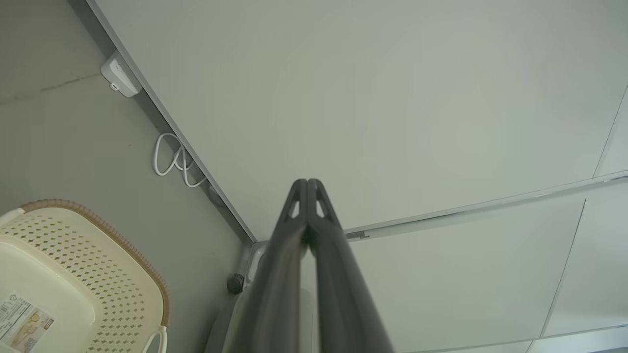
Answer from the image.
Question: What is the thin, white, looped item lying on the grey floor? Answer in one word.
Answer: Cable

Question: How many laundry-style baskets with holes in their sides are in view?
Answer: There is one basket with holes in its side.

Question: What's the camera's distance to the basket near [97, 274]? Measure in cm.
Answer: 40.8 cm.

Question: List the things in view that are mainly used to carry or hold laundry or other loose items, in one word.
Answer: Basket

